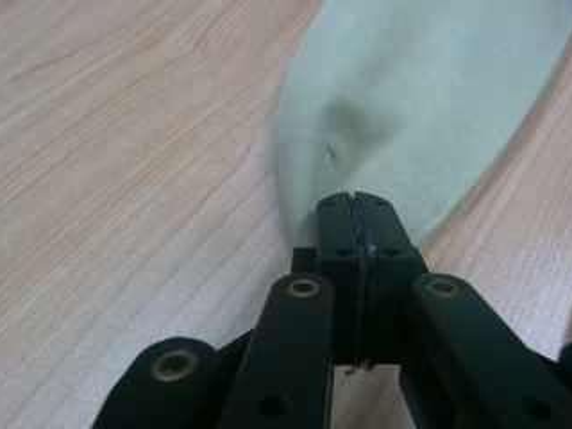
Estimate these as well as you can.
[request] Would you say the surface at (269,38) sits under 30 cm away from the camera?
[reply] Yes
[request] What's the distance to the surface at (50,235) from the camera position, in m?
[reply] Somewhere near 0.127 m.
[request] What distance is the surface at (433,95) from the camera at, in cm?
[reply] It's 11.8 cm away.
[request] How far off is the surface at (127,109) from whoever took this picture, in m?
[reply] It's roughly 0.145 m from the lens.
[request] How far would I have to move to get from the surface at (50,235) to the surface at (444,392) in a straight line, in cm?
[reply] Roughly 12.1 cm.
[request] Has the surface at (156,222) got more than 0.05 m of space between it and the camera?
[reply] Yes
